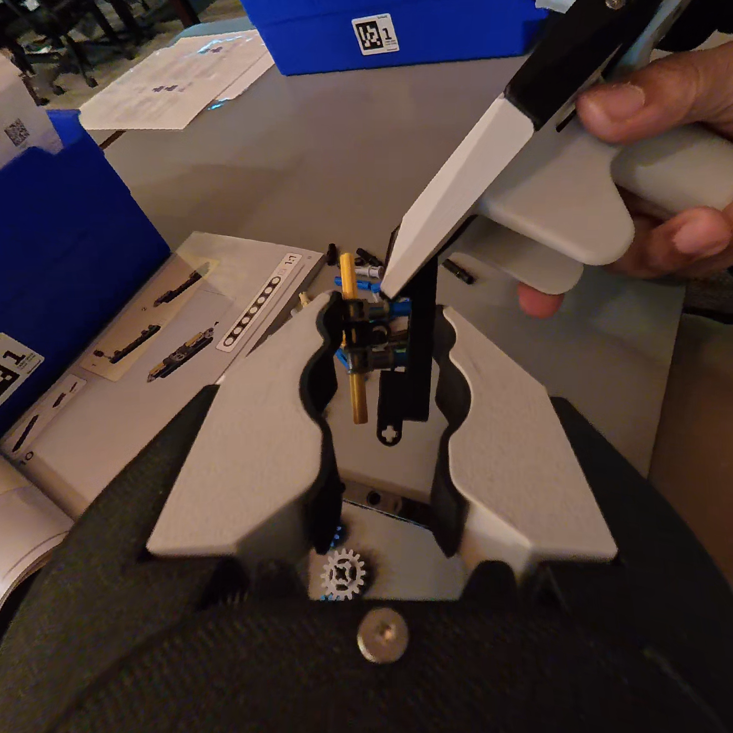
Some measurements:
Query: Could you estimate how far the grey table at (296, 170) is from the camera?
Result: around 34.1 centimetres
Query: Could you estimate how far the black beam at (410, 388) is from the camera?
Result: around 13.9 centimetres
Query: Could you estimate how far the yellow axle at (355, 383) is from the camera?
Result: around 13.9 centimetres
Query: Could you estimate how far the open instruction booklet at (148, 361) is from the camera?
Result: around 26.2 centimetres
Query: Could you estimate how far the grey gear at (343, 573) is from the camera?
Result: around 16.4 centimetres
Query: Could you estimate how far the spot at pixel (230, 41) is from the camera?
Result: around 58.1 centimetres
